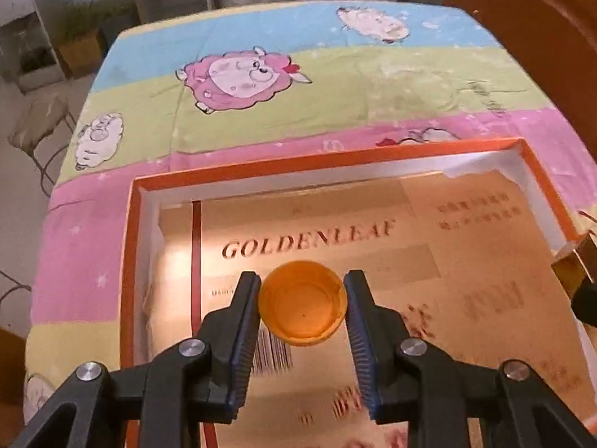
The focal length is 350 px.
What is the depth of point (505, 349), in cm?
17.6
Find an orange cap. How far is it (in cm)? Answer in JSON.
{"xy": [302, 300], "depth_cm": 11.5}
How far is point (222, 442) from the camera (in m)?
0.147
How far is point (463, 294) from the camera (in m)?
0.197
